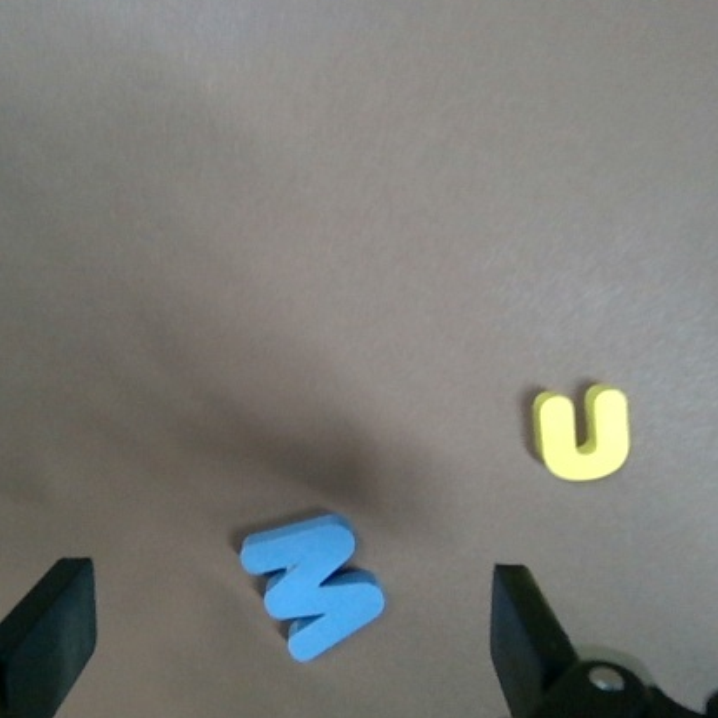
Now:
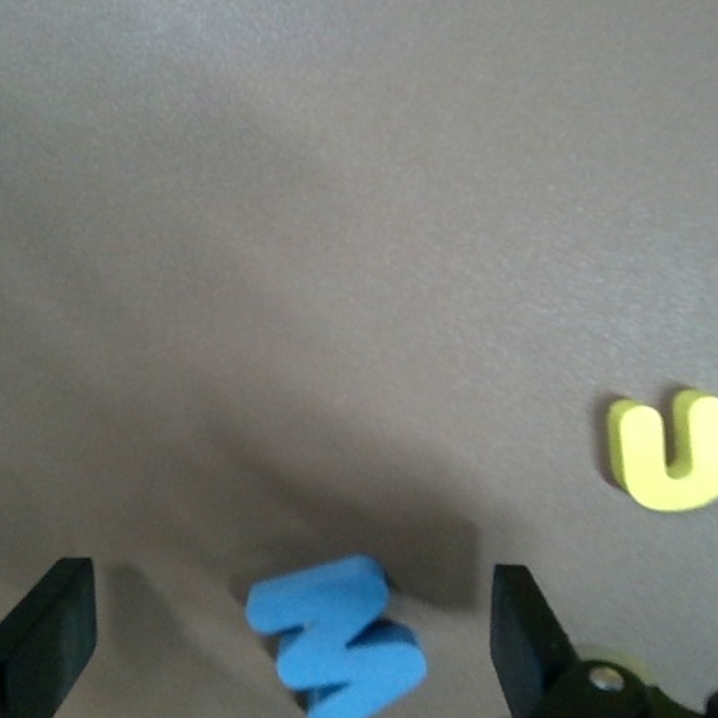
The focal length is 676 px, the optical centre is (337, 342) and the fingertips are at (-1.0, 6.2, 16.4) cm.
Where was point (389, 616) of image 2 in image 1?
[356, 563]
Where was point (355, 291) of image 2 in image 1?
[318, 289]
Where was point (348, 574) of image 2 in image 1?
[323, 529]
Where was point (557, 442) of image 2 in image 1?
[491, 424]
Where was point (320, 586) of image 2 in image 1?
[300, 538]
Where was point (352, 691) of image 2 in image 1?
[324, 621]
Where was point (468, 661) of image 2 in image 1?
[419, 600]
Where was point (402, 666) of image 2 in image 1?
[365, 602]
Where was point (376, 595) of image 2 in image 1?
[345, 546]
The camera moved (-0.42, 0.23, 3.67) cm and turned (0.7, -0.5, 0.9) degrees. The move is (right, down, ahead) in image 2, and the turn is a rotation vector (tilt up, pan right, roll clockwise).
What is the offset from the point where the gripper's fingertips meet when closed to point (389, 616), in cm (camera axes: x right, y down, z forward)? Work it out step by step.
In image 1: (356, 563)
Lens distortion: small
Without the rotation = (356, 563) rotated by (-0.7, 0.5, -0.9) degrees = (366, 572)
Parallax in y = 572 - 616 = -44 px
Pixels from centre = 572 - 342 = 230 px
Depth = (focal length * move down - pixels from centre * move ahead) / parallax = (676 * 0.23 - 230 * 3.67) / (-44) = (155.48 - 844.1) / (-44) = -688.62 / (-44) = 15.7 cm
Right of the camera = (x - centre x) * depth / focal length = (389 - 337) * 15.7 / 676 = 1.2 cm
Down from the camera = (y - centre y) * depth / focal length = (616 - 342) * 15.7 / 676 = 6.4 cm
Offset = (right, down, depth) - fingertips = (1.2, 6.4, 15.7) - (-1.0, 6.2, 16.4) = (2.2, 0.2, -0.7) cm
Would closing now pinch that exact spot? maybe
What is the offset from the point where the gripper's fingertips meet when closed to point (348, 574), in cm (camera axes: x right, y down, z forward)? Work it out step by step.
In image 1: (323, 529)
Lens distortion: small
Without the rotation = (323, 529) rotated by (-0.7, 0.5, -0.9) degrees = (332, 538)
Parallax in y = 538 - 574 = -36 px
Pixels from centre = 538 - 342 = 196 px
Depth = (focal length * move down - pixels from centre * move ahead) / parallax = (676 * 0.23 - 196 * 3.67) / (-36) = (155.48 - 719.32) / (-36) = -563.84 / (-36) = 15.7 cm
Right of the camera = (x - centre x) * depth / focal length = (348 - 337) * 15.7 / 676 = 0.3 cm
Down from the camera = (y - centre y) * depth / focal length = (574 - 342) * 15.7 / 676 = 5.4 cm
Offset = (right, down, depth) - fingertips = (0.3, 5.4, 15.7) - (-1.0, 6.2, 16.4) = (1.3, -0.8, -0.7) cm
Would closing now pinch that exact spot? yes
